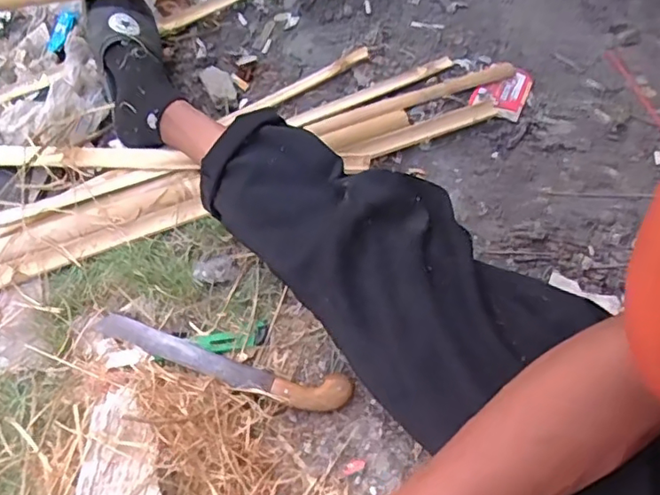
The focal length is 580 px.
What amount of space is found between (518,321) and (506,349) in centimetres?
2.3

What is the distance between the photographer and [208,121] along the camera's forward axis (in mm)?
769

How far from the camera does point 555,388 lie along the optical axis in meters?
0.35

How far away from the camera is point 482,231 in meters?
0.81

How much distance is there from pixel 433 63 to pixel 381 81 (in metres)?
0.09

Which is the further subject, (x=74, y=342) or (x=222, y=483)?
(x=74, y=342)

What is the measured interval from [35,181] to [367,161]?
48.5cm

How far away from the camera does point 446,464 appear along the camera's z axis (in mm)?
355

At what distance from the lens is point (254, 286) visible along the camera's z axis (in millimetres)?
752

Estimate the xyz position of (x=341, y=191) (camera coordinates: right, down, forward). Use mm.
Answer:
(11, -56, 577)

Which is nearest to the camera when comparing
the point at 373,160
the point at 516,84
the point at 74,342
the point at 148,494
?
the point at 148,494

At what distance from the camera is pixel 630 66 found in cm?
93.4

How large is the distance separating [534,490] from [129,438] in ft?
1.42

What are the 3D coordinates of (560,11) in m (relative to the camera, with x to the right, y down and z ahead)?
(0.375, -0.385, 0.979)

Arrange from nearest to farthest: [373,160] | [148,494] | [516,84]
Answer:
[148,494] → [373,160] → [516,84]

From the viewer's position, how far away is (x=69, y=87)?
0.83m

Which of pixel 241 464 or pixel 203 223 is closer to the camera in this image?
pixel 241 464

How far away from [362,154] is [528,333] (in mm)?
432

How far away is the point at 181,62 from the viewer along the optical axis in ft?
3.07

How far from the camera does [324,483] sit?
0.65 meters

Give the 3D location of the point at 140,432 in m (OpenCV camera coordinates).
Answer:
(-0.205, 0.201, 0.620)

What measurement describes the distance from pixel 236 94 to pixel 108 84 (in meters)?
0.19

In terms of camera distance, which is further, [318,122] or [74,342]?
[318,122]
